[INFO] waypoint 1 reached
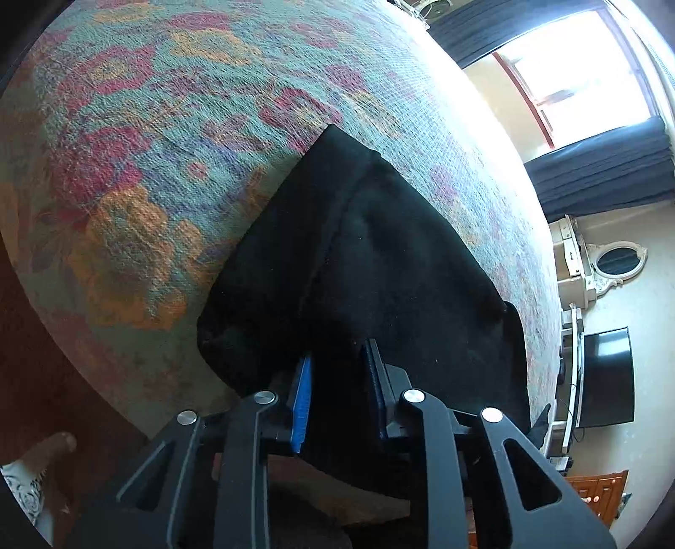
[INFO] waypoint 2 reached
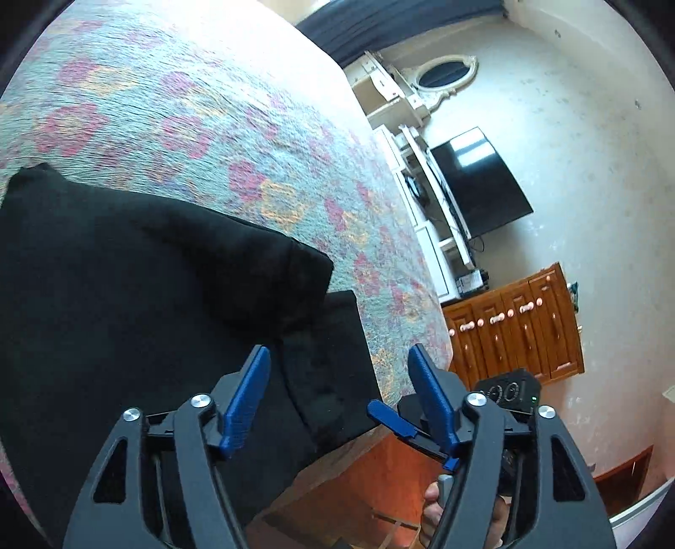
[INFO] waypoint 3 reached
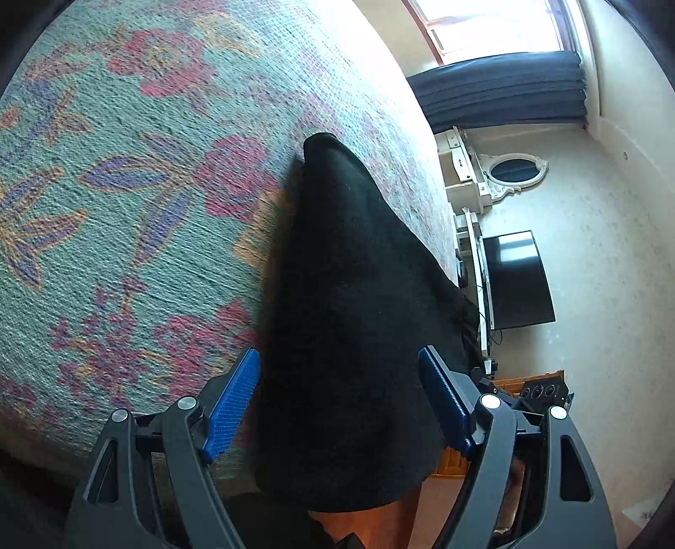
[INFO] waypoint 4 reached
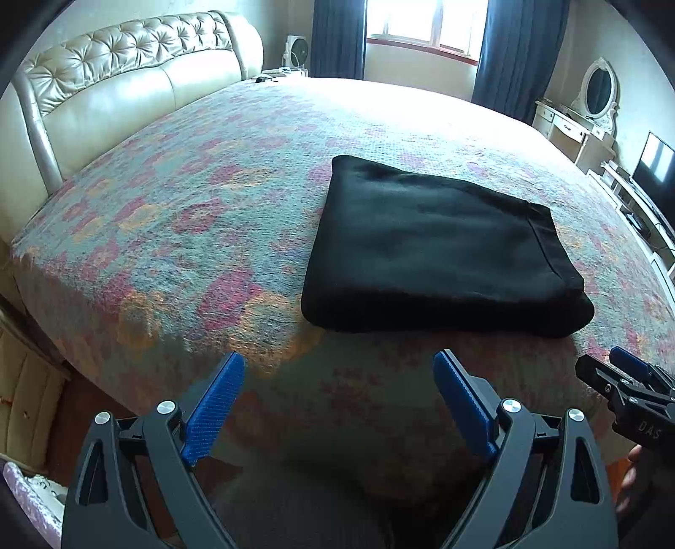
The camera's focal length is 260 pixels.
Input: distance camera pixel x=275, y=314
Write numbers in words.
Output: twenty centimetres
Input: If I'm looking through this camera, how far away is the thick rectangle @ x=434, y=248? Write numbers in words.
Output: nineteen centimetres
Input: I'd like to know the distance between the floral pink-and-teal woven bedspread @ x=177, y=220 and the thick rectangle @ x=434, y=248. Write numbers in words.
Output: thirty-one centimetres
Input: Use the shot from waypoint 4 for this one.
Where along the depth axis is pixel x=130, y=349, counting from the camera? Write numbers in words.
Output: eighteen centimetres
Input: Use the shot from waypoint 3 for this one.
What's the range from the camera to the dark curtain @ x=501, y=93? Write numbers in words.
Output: one hundred eighty-nine centimetres
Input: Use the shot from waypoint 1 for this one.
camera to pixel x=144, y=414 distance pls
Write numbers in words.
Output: nine centimetres
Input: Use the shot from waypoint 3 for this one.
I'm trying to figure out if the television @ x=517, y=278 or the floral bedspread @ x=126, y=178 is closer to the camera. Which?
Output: the floral bedspread
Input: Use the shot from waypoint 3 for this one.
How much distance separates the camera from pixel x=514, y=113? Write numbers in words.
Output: two hundred four centimetres
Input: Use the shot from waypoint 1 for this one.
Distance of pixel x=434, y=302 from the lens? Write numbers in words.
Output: twenty centimetres
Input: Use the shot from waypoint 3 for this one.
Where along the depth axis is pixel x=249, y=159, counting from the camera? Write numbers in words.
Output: twelve centimetres
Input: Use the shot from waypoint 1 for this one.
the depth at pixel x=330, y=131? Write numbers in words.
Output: sixteen centimetres
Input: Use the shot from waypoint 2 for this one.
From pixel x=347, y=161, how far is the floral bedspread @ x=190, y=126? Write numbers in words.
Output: thirty-seven centimetres
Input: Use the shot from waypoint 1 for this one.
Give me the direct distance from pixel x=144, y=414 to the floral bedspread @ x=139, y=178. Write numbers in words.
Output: twelve centimetres
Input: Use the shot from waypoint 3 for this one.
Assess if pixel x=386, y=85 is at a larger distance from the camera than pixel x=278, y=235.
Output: yep
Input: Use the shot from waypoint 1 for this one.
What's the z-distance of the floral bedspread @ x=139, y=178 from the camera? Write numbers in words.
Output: ten centimetres
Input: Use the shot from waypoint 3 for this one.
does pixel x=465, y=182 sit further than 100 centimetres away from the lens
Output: yep
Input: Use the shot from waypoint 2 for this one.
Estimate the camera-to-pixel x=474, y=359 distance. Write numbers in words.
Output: one hundred nineteen centimetres
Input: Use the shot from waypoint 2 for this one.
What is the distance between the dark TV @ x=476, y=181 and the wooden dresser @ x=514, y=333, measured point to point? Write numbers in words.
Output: ninety-nine centimetres
